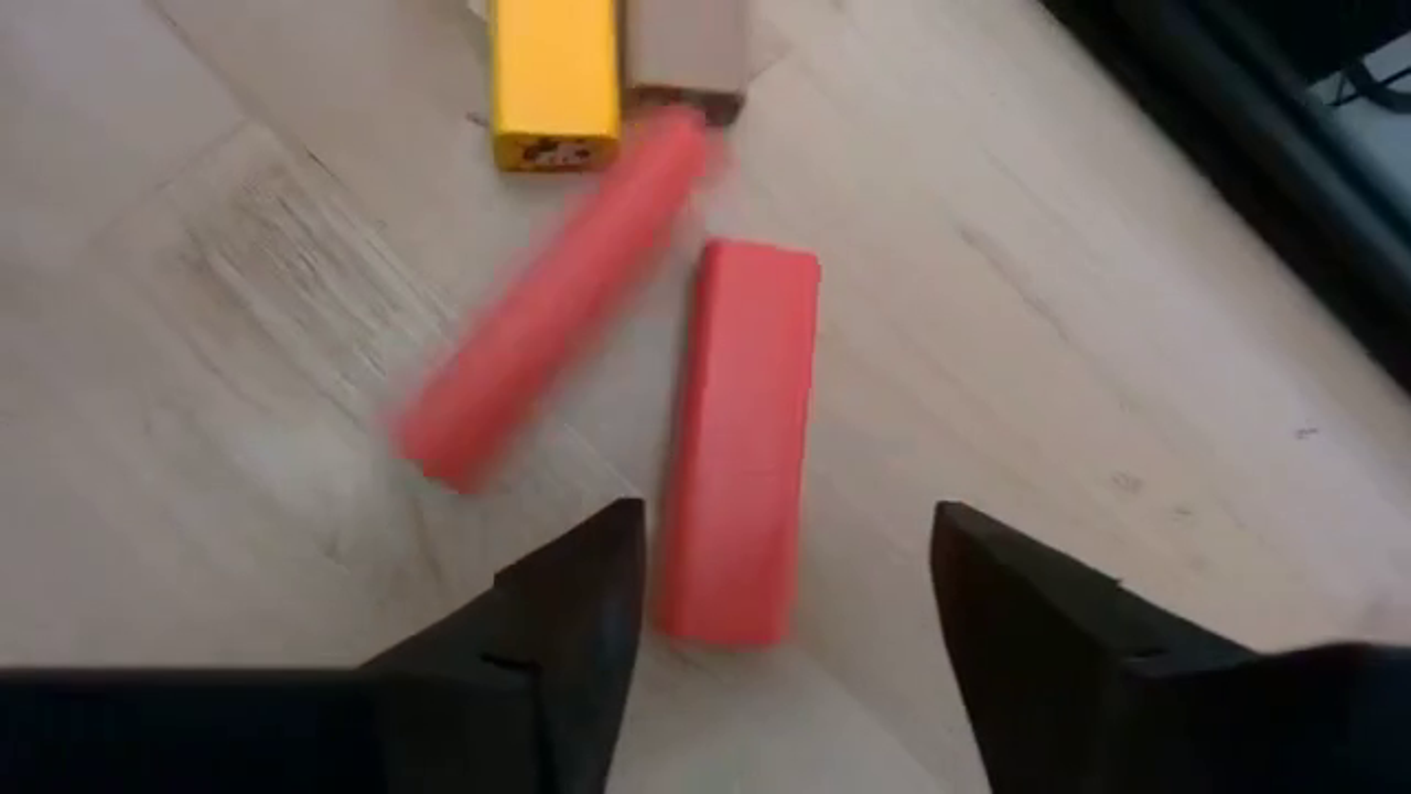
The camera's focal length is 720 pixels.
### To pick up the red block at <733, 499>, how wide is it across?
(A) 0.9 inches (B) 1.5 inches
A

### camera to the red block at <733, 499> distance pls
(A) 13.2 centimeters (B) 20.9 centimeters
A

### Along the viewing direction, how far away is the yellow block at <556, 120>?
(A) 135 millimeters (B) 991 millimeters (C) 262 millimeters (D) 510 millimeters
A

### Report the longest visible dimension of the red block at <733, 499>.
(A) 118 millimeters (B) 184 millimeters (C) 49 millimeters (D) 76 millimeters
D

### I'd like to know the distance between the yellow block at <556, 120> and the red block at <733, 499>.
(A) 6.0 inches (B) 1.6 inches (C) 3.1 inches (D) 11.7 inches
C

